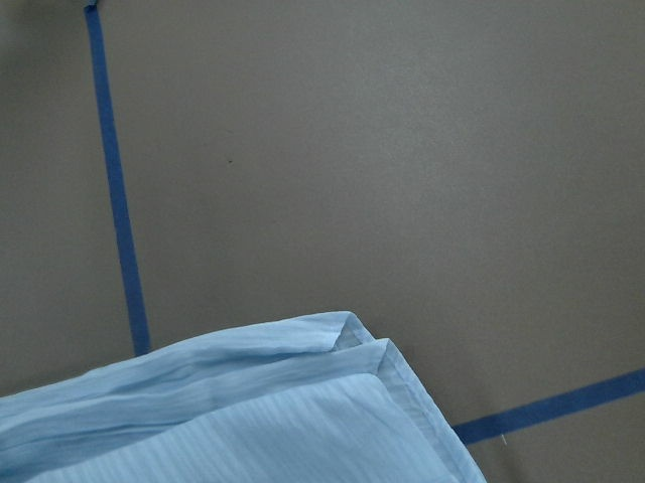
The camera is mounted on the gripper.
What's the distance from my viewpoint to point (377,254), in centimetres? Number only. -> 25.9
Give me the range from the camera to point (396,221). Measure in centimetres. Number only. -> 26.4
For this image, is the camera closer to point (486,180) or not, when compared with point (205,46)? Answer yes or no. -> Yes
